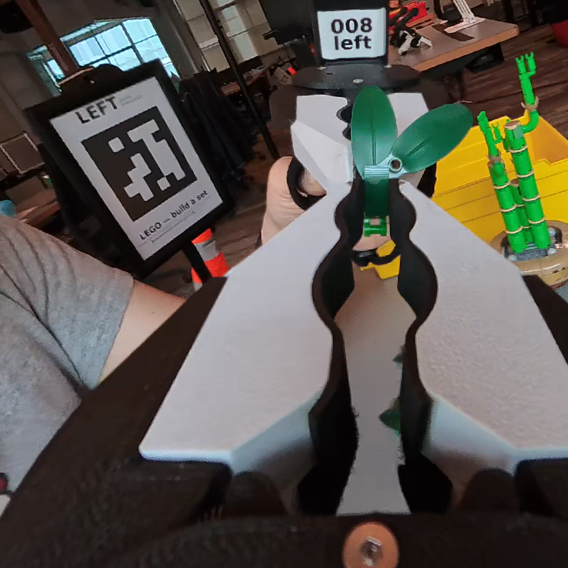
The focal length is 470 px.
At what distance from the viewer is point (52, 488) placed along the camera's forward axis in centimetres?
7.1

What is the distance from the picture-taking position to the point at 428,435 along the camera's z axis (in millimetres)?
72

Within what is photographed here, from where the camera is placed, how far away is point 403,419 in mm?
80

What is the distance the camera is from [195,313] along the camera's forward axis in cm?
9.4

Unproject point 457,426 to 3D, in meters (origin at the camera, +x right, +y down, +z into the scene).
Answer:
(0.026, 0.020, 0.067)

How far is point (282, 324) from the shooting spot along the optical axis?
87 mm

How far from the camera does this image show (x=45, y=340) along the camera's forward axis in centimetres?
45.1

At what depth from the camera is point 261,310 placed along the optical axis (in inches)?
3.58

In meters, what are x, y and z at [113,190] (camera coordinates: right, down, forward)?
(-0.266, -0.162, 0.833)

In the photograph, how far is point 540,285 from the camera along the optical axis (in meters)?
0.085

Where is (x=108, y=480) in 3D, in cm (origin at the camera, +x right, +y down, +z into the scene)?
(-2.1, 2.4, 7.0)

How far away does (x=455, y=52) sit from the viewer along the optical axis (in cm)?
148.7

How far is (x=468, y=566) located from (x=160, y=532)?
0.036 metres
